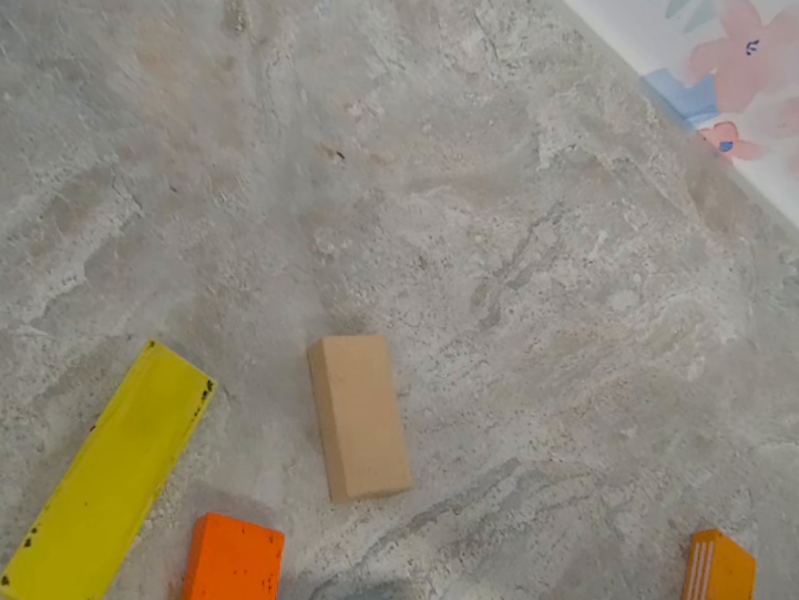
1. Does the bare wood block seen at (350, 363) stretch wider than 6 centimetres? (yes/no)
No
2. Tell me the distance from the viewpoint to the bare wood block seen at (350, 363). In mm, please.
290
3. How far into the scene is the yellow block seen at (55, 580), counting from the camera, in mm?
223
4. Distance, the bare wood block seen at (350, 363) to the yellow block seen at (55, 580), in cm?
12.6
